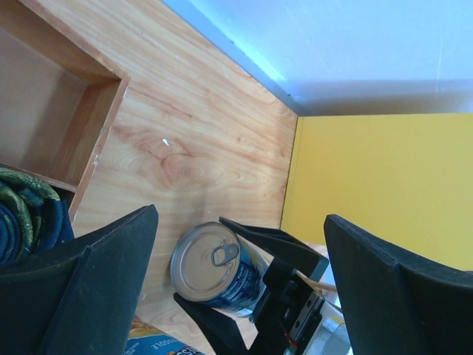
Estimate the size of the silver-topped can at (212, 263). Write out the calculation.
True span ≈ 10.1 cm
Edge pixels: (174, 252), (261, 279)
Apparent span = sqrt((261 - 174)^2 + (279 - 252)^2) = 91 px
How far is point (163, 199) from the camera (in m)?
0.305
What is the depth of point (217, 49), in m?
0.358
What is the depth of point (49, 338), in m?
0.070
